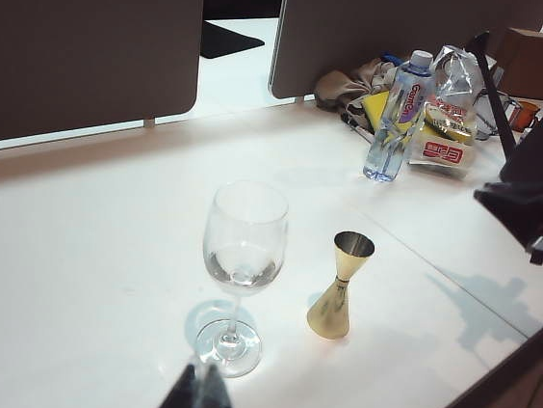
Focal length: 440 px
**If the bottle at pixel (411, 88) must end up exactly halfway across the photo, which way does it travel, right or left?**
Left

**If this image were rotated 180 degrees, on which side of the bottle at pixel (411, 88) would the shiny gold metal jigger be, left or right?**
Right

